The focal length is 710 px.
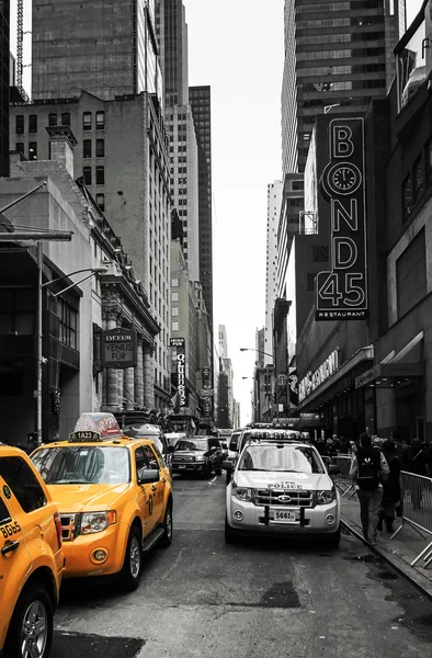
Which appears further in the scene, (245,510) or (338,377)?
(338,377)

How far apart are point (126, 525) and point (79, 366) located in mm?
34432

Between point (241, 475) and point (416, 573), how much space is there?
3.45 metres

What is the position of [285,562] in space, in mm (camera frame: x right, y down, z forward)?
(1005, 3362, 10250)

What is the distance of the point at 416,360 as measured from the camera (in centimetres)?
2412

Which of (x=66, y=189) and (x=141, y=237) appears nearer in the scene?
(x=66, y=189)

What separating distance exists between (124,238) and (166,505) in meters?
69.0

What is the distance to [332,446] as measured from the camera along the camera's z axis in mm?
31875

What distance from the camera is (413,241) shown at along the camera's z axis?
27.2 meters

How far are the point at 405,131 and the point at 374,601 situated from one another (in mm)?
24205

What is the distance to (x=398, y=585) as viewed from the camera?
8.80m

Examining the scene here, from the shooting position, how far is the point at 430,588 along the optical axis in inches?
329

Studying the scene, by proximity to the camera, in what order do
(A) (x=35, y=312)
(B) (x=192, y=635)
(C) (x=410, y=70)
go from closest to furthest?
(B) (x=192, y=635)
(C) (x=410, y=70)
(A) (x=35, y=312)

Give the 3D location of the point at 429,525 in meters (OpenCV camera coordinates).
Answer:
(3.29, 3.04, 10.96)

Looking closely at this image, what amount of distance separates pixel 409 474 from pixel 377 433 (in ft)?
70.6

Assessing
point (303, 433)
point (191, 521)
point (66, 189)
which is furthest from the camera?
point (66, 189)

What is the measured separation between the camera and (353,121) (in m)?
35.9

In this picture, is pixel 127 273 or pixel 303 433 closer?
pixel 303 433

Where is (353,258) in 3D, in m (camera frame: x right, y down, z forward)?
(6.75, -3.47, 34.88)

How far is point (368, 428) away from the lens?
35.6 meters

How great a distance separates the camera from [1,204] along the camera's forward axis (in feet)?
133

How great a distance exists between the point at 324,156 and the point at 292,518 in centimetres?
5308

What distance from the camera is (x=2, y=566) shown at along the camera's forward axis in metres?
4.71
